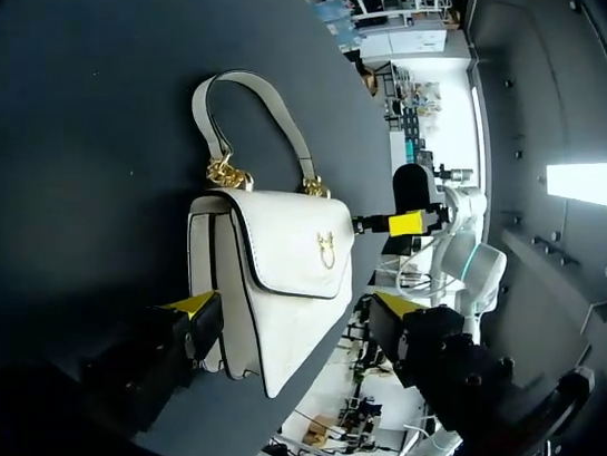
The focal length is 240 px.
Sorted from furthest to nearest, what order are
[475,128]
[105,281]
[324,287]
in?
[475,128] > [324,287] > [105,281]

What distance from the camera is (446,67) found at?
3797 millimetres

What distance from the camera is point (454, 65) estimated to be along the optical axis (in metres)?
3.63

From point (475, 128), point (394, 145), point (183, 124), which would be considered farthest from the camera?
point (475, 128)

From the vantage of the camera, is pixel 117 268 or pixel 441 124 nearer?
pixel 117 268

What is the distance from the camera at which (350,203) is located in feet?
1.63

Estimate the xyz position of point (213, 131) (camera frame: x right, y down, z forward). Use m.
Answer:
(-0.060, -0.064, 0.139)

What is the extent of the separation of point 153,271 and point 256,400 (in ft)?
0.65

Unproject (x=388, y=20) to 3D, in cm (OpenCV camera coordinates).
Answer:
(155.4, -360.0, 273.7)

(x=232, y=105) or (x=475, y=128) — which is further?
(x=475, y=128)

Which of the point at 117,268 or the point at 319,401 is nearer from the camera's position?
the point at 117,268

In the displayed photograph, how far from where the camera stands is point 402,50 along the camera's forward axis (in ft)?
11.32

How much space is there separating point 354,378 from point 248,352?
224.17 inches

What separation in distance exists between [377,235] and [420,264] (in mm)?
4619

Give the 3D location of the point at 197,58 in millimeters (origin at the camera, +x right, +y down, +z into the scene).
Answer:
(-77, -124, 127)

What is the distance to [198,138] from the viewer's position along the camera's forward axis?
14.4cm

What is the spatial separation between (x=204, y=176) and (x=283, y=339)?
0.411 ft

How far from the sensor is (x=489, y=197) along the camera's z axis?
14.229 ft

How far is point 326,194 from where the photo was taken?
313mm

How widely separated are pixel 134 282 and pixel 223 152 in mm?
102

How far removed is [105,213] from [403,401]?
276.31 inches

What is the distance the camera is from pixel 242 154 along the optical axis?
0.610 feet

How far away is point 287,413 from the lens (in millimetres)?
281
